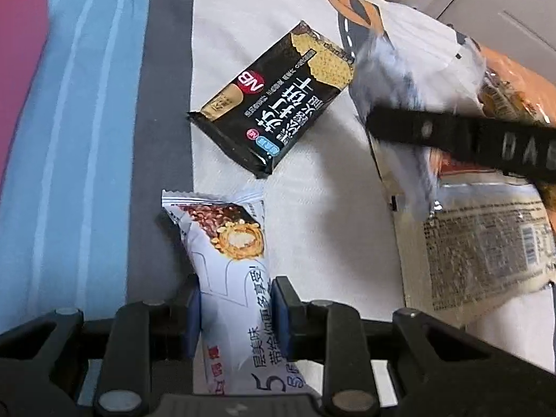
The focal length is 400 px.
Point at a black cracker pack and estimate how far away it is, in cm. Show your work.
Position in the image: (278, 98)
Endpoints: (245, 69), (311, 126)
Apparent size = √((311 − 245)² + (126 − 69)²) = 87 px
Actual size ≈ 5.3 cm
Distance = focal length × actual size ÷ apparent size = 400 × 5.3 ÷ 87 = 24.4 cm
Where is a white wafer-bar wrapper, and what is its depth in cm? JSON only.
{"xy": [229, 258], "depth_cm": 15.0}
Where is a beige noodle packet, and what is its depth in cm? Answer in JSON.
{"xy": [491, 247], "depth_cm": 21.0}
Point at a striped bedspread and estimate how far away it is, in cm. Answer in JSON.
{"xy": [101, 87], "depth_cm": 22.3}
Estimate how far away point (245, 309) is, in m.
0.140
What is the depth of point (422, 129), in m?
0.133
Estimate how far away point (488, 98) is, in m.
0.269
